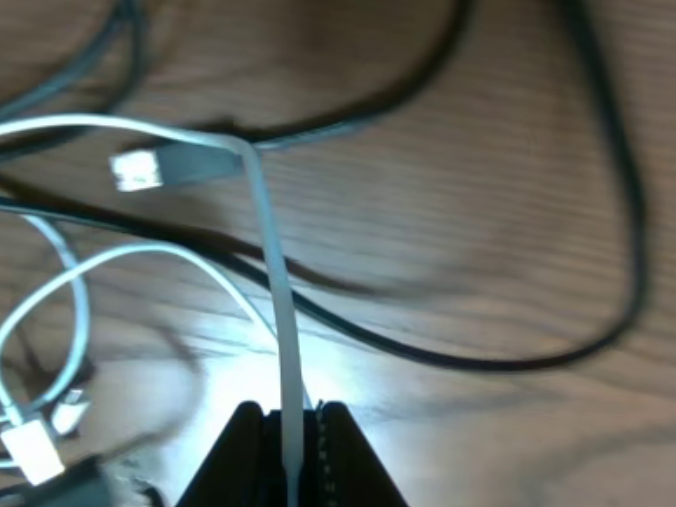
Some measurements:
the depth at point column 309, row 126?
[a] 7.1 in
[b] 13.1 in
[a]
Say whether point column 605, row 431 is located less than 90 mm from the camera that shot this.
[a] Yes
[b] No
[b]
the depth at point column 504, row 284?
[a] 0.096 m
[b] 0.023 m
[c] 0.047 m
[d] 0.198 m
[d]
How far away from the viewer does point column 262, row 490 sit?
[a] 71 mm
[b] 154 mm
[a]
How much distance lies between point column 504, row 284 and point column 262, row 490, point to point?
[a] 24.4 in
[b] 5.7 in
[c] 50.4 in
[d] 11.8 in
[b]
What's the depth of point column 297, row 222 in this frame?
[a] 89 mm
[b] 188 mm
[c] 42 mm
[b]
